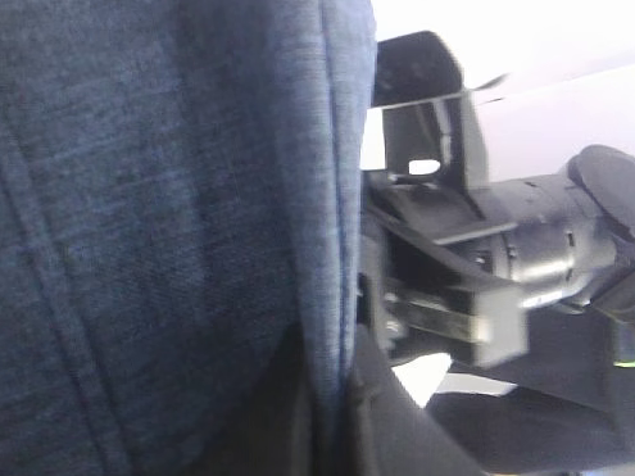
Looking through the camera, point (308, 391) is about 93 millimeters away.
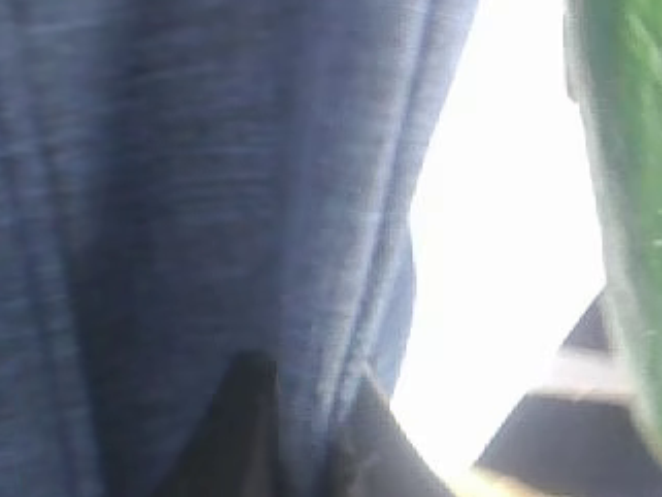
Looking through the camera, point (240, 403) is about 103 millimeters away.
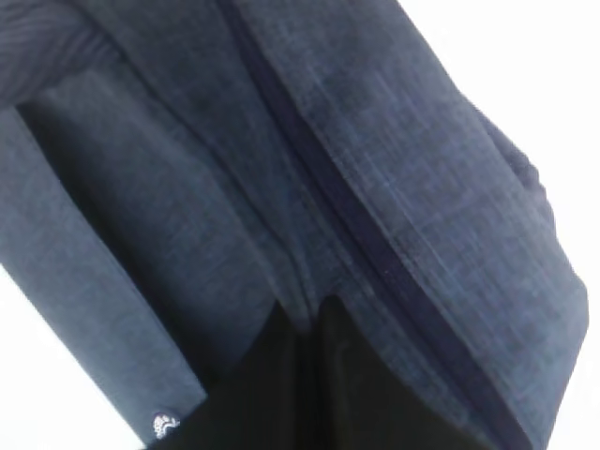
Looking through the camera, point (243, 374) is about 81 millimeters away.
